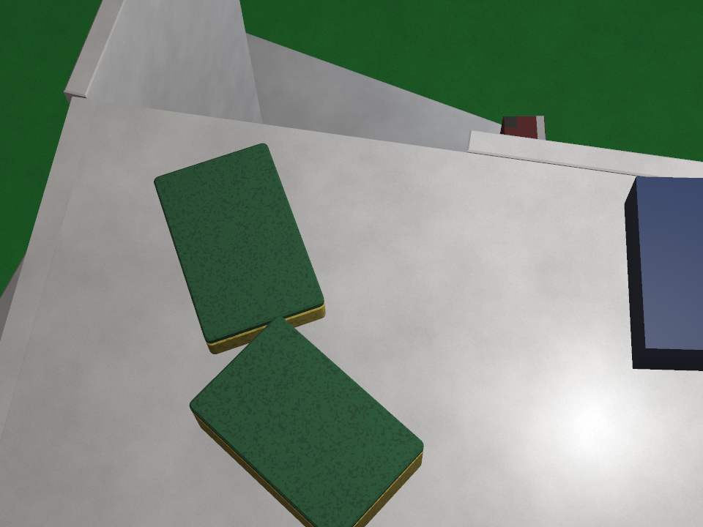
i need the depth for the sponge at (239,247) The sponge at (239,247) sits about 63.1 cm away.
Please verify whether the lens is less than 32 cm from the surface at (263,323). no
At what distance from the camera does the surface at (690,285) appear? It's about 60.7 cm away.
